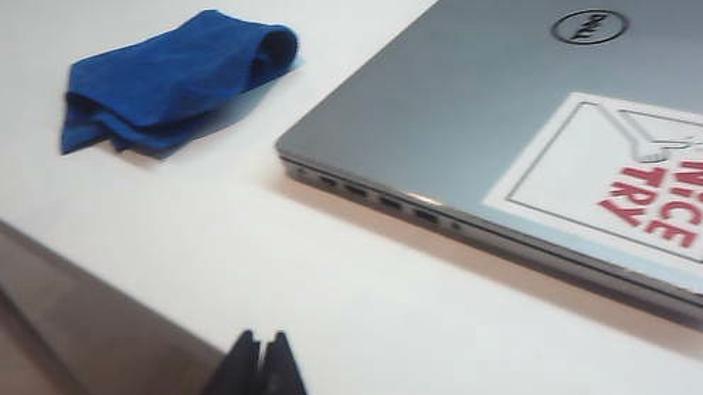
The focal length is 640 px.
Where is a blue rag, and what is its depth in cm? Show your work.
Pixel: (142, 95)
Opposite edges: (62, 130), (295, 36)
Span in the image = √((295 − 62)² + (130 − 36)²) = 251 px
Actual span ≈ 18.8 cm
Depth = focal length × actual span ÷ span in the image = 640 × 18.8 ÷ 251 = 47.9 cm
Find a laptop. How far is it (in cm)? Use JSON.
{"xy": [567, 118], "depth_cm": 31.0}
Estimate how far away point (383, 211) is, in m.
0.318
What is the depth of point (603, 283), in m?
0.243
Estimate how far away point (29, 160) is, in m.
0.464
